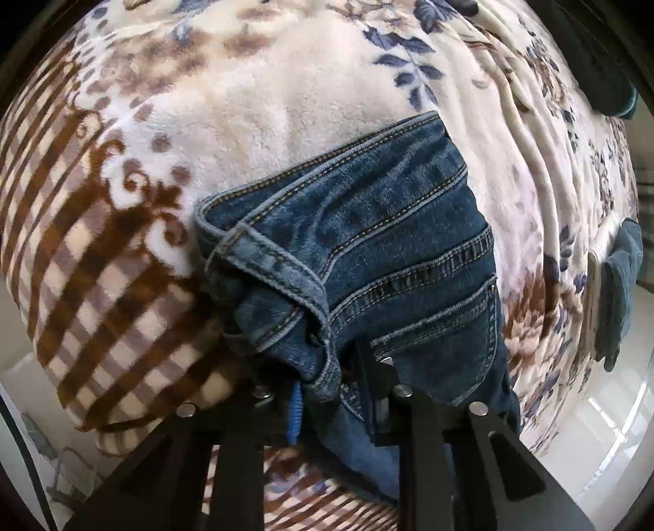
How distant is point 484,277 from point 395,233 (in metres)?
0.071

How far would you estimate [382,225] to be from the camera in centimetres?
12.7

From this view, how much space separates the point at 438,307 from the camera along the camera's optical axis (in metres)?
0.140

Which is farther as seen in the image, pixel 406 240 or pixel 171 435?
pixel 406 240

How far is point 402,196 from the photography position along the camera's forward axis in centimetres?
12.7

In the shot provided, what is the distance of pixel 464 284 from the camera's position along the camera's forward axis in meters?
0.140

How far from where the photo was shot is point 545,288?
0.797 feet

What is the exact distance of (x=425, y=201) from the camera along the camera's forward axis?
130 mm

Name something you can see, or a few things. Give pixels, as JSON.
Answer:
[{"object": "floral plush blanket", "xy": [245, 102]}, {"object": "teal garment", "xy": [617, 277]}]

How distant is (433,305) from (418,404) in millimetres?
81

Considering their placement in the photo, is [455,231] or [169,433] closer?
[169,433]

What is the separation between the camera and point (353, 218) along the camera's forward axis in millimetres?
123

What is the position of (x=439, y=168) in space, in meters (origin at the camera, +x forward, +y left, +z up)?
(0.133, -0.068, 0.064)

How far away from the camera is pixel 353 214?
12.3 cm

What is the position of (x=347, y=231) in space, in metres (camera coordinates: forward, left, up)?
(0.123, -0.011, 0.021)

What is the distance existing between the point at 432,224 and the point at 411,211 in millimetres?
16
